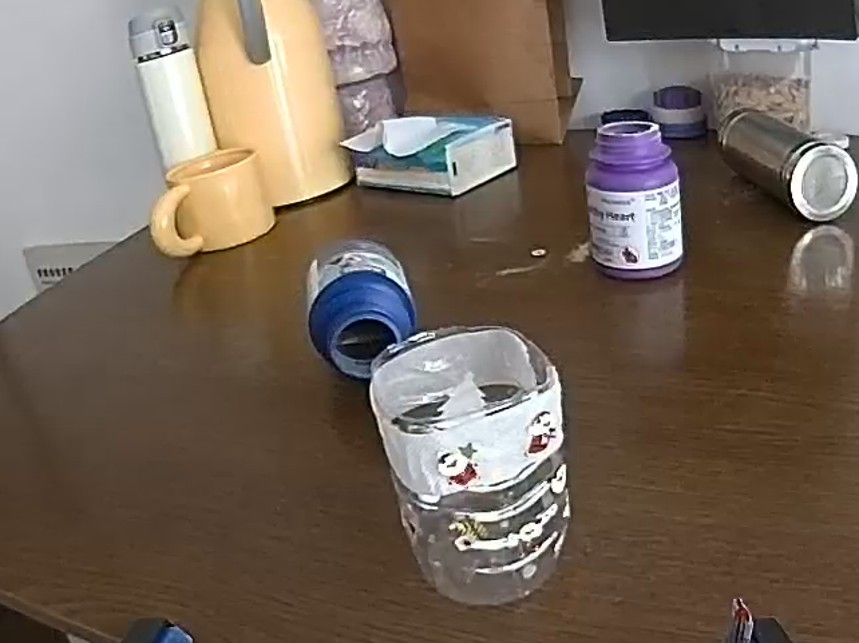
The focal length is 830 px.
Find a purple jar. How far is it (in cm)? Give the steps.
Position in the image: (637, 210)
Edges: (629, 120), (638, 278)
Apparent size = √((638 − 629)² + (278 − 120)²) = 158 px
True size ≈ 10.6 cm
Depth = focal length × true size ÷ apparent size = 830 × 10.6 ÷ 158 = 55.7 cm
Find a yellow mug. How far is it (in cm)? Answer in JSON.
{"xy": [213, 193], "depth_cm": 71.8}
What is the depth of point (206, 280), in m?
0.681
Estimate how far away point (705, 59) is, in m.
0.832
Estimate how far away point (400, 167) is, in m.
0.780
